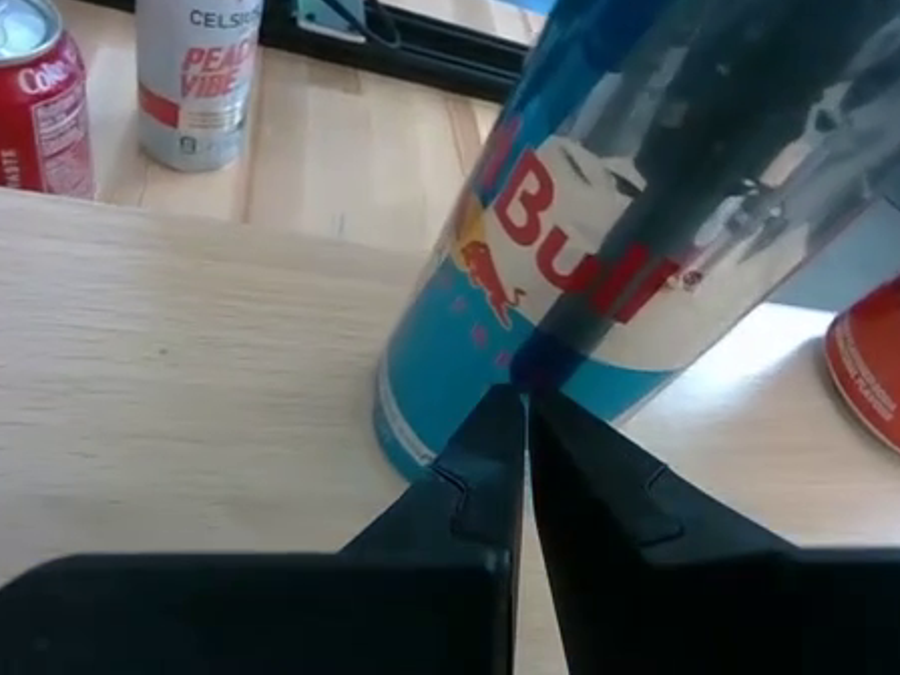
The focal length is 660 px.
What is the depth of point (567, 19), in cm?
8.7
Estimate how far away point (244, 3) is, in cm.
31.2
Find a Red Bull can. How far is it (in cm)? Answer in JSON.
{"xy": [746, 75], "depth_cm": 7.7}
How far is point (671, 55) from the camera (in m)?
0.079
